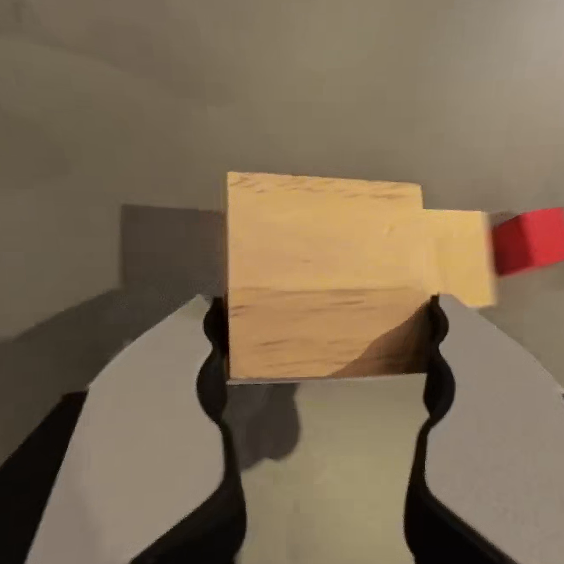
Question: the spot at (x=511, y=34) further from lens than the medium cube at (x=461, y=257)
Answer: yes

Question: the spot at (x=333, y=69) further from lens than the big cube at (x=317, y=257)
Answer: yes

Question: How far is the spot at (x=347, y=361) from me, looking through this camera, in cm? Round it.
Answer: 11

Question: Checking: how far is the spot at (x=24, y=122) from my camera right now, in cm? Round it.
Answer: 20

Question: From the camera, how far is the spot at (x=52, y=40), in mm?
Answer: 208

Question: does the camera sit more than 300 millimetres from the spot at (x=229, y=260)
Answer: no

